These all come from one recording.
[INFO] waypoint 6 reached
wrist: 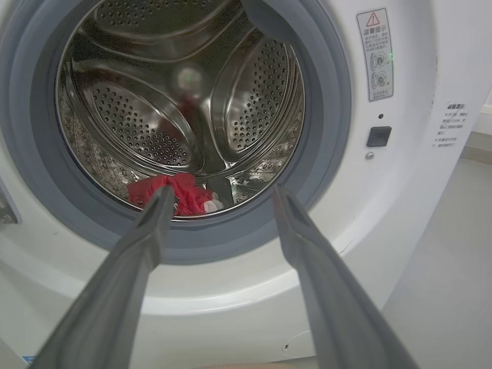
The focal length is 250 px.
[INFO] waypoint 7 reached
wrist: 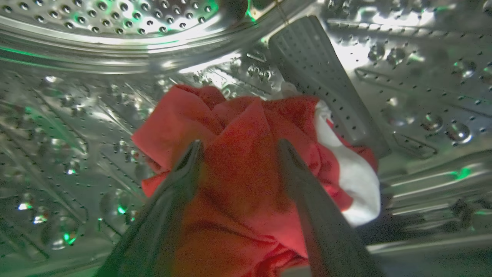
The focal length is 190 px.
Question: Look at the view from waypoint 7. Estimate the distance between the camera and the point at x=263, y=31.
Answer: 25.5 centimetres

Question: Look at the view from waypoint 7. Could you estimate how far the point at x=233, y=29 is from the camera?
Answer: 26.0 centimetres

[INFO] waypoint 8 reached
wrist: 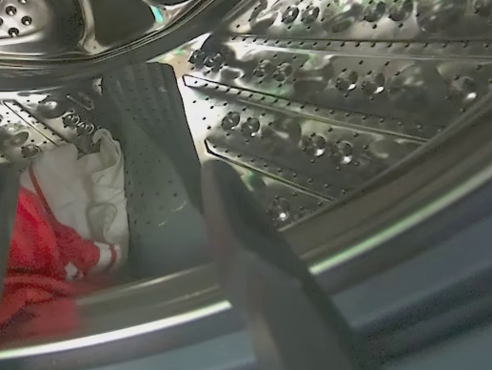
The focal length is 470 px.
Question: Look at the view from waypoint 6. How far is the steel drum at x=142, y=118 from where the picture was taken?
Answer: 59.9 centimetres

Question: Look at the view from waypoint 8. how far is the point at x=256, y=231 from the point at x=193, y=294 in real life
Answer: 9.7 centimetres

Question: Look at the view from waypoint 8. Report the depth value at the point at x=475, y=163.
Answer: 13.2 centimetres

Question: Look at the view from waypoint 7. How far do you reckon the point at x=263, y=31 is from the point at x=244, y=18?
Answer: 3.2 centimetres

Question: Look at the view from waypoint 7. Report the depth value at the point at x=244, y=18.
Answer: 25.5 centimetres

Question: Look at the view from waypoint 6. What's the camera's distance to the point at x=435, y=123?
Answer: 25.4 centimetres

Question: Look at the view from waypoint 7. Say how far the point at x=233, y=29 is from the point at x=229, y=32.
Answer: 0.7 centimetres

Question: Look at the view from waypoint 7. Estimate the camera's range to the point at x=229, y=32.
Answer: 26.0 centimetres

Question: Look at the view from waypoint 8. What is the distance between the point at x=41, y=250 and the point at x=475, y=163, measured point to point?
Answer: 15.5 centimetres

